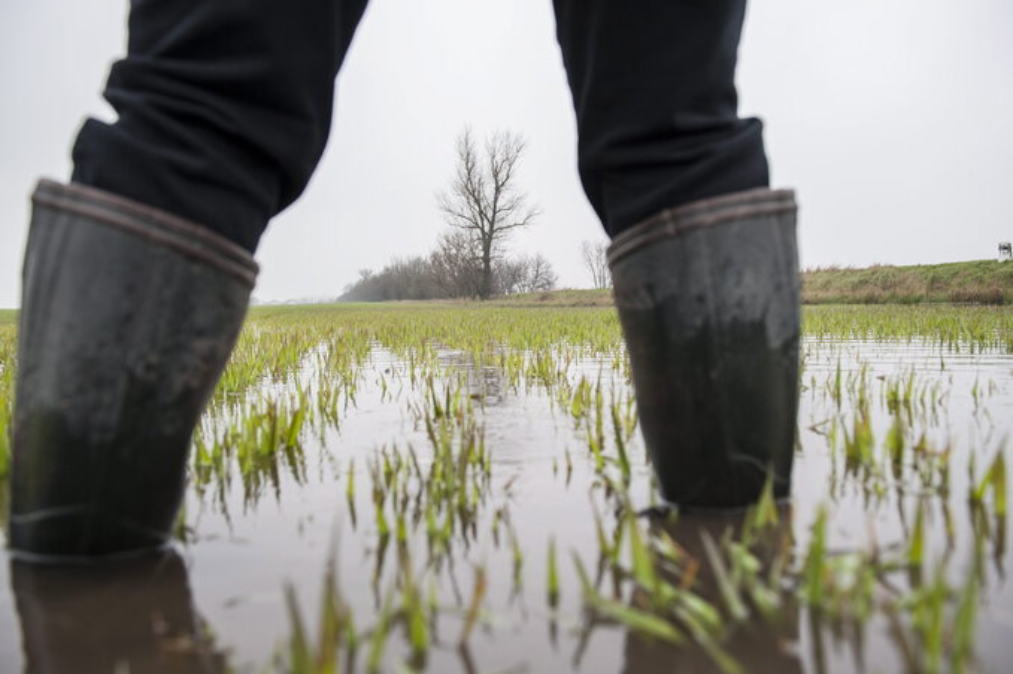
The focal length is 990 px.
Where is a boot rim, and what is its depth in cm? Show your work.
Pixel: (151, 225)
Edges: (38, 184), (258, 267)
Apparent size = sqrt((258 - 38)^2 + (267 - 184)^2) = 235 px
Actual size: about 16.2 cm
Distance = focal length * actual size / apparent size = 990 * 16.2 / 235 = 68.2 cm
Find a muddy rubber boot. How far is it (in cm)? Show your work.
Pixel: (112, 369)
Edges: (79, 556), (142, 205)
Apparent size = sqrt((142 - 79)^2 + (556 - 205)^2) = 357 px
Actual size: about 24.6 cm
Distance = focal length * actual size / apparent size = 990 * 24.6 / 357 = 68.2 cm
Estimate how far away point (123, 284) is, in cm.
67.6
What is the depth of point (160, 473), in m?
0.702
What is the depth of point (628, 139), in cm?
78.7
